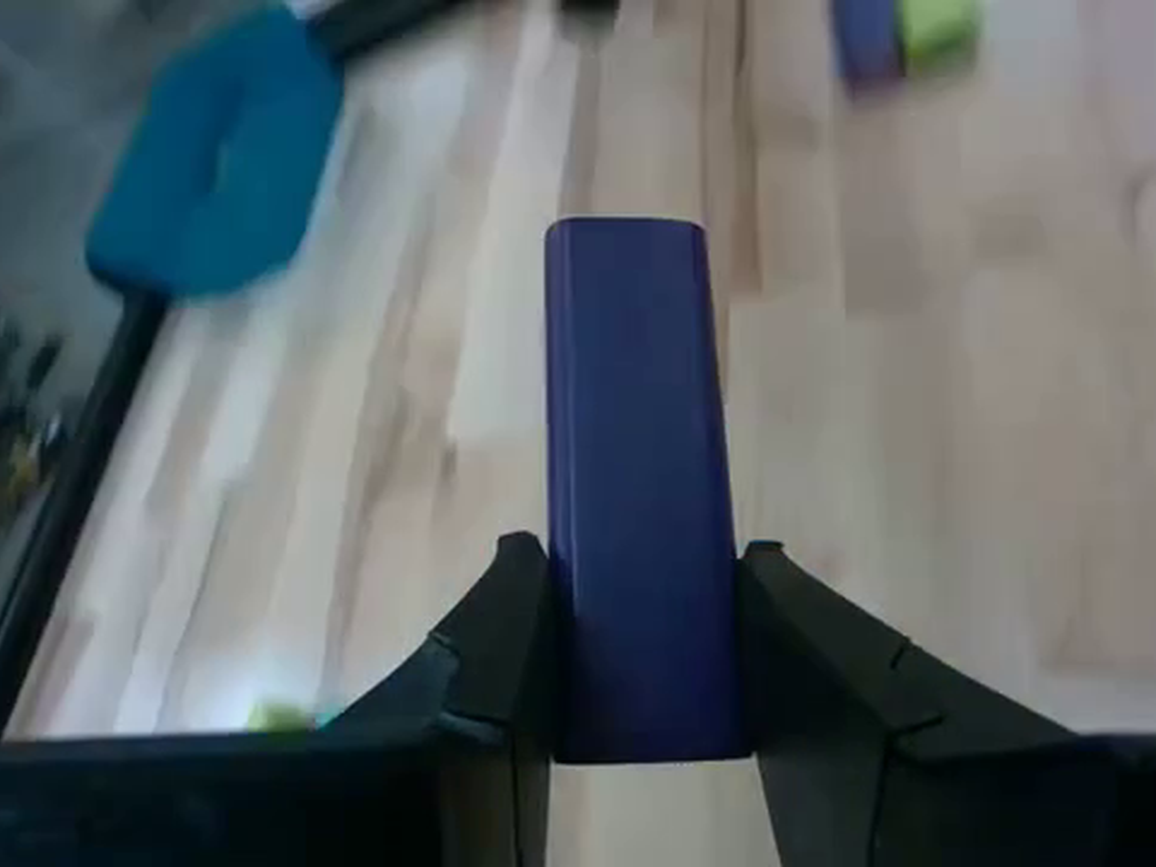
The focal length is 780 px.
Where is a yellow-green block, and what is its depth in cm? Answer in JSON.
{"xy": [942, 39], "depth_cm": 29.7}
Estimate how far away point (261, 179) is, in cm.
46.3
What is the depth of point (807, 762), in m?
0.075
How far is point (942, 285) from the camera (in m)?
0.262
